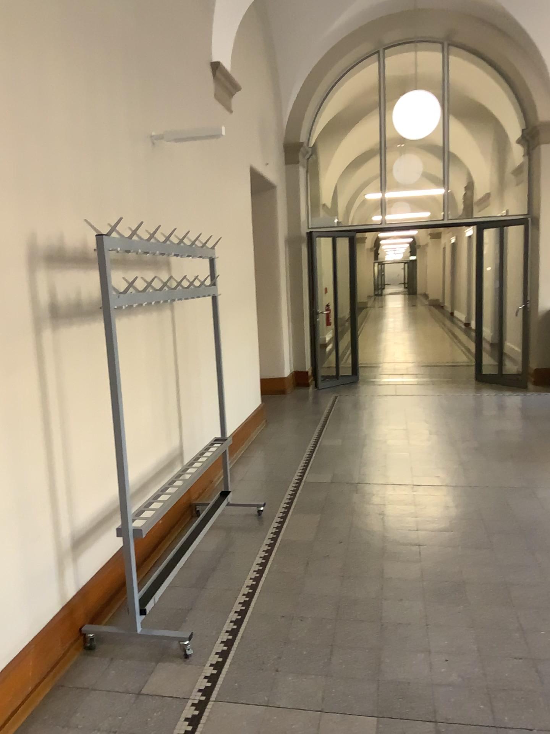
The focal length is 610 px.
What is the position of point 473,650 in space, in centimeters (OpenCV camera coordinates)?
(81, 119, 248)

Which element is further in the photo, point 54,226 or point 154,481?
point 154,481

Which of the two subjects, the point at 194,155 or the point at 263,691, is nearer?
the point at 263,691

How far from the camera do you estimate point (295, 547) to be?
351cm

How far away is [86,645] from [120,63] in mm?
2863

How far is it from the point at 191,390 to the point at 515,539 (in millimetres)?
2239

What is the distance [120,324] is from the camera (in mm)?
3303

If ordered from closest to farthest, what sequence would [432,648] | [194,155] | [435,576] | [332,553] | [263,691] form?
[263,691]
[432,648]
[435,576]
[332,553]
[194,155]

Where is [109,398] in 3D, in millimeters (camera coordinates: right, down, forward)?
(-663, 159, 2445)

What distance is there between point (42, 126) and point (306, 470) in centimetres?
316

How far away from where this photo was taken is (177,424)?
3.96 m

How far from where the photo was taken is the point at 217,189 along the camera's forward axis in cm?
485

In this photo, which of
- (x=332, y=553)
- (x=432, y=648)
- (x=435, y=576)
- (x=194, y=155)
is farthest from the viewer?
(x=194, y=155)

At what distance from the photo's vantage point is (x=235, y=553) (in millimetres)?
3461

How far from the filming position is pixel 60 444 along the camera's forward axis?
2.59m

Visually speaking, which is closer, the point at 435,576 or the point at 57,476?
the point at 57,476

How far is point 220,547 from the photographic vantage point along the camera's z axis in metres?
3.54

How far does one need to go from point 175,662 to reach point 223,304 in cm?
302

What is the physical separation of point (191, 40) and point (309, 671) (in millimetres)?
4149

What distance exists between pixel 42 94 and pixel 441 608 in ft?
9.25

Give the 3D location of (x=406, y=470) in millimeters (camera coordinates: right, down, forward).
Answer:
(1022, 855, 4672)

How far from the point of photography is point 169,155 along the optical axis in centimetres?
399

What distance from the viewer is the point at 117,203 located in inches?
124
